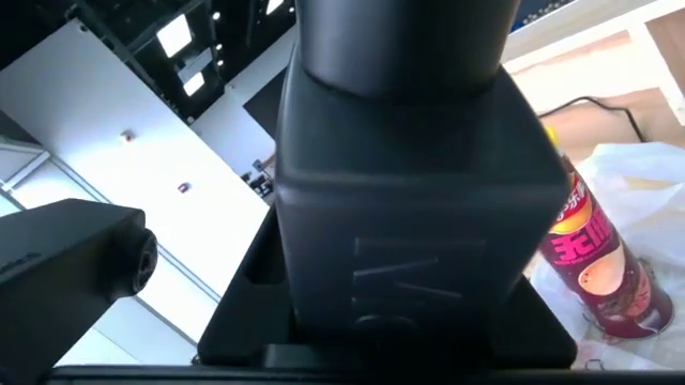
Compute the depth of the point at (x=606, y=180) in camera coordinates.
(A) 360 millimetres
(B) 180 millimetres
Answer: A
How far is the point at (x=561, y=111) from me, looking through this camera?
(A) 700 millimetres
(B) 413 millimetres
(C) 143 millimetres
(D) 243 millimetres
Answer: A
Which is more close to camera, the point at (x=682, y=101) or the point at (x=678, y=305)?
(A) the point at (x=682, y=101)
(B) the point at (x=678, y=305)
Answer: B
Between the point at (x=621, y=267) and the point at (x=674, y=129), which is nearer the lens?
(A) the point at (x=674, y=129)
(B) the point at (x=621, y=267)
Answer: B
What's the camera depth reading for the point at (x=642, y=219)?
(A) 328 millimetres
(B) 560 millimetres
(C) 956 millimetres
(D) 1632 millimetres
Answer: A
